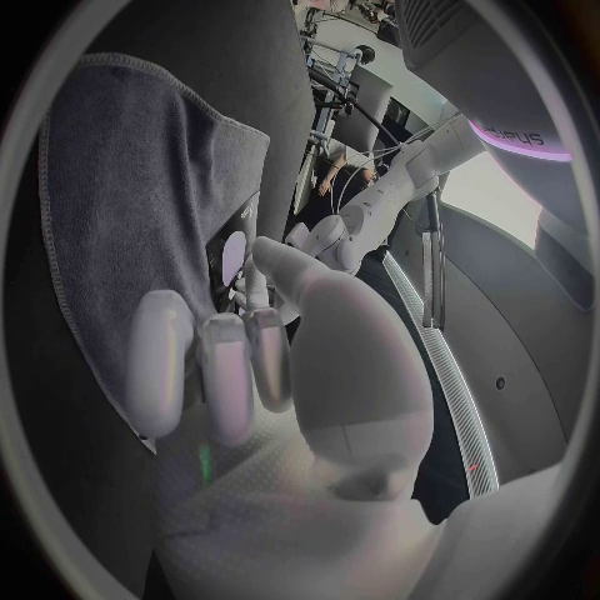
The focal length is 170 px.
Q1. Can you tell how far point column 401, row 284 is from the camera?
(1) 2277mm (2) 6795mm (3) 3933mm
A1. (1) 2277mm

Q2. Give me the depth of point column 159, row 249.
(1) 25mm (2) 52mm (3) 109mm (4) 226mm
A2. (3) 109mm

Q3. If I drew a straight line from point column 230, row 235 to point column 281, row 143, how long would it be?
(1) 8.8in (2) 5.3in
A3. (1) 8.8in

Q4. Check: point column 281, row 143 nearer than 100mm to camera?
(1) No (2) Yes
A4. (1) No

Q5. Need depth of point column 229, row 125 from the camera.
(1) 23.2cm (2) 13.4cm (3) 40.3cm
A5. (2) 13.4cm

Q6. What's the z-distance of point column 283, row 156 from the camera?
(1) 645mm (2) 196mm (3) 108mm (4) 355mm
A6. (4) 355mm

